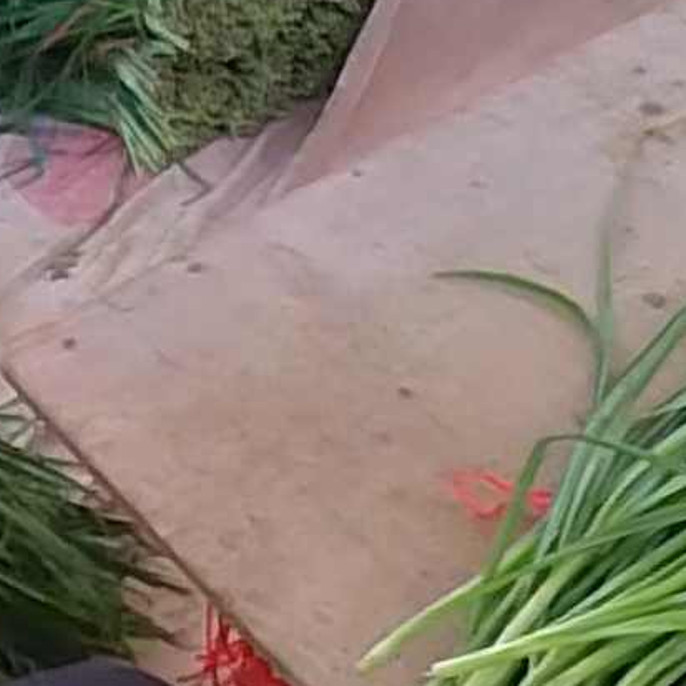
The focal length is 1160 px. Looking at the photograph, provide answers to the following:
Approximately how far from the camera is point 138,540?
93.3 centimetres

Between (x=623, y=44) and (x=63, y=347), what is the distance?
413 mm

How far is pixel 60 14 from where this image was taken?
1302 millimetres

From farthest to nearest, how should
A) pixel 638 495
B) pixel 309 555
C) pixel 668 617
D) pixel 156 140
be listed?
pixel 156 140 → pixel 309 555 → pixel 638 495 → pixel 668 617

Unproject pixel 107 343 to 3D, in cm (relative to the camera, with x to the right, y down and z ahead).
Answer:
(-11.4, 0.0, 56.0)

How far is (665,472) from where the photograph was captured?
427 millimetres

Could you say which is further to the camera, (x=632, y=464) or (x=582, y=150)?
(x=582, y=150)

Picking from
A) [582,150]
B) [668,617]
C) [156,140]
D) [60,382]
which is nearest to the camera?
[668,617]

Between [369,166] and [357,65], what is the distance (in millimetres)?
737

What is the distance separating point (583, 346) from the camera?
22.21 inches

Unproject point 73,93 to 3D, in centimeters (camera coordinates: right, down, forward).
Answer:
(-31.1, -28.8, 132.4)

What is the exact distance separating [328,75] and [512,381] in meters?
0.911

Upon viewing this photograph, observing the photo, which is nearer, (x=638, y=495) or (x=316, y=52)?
(x=638, y=495)

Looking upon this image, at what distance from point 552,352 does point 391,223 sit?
4.62 inches

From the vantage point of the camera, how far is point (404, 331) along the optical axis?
0.569 meters

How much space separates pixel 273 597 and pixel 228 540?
0.114 feet

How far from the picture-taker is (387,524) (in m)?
0.491

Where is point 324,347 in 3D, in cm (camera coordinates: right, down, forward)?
(-0.9, 0.2, 56.1)

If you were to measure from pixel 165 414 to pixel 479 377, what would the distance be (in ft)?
0.482

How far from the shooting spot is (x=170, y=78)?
1.261m

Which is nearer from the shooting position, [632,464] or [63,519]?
[632,464]

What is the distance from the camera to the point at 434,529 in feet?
1.602

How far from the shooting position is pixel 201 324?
573mm
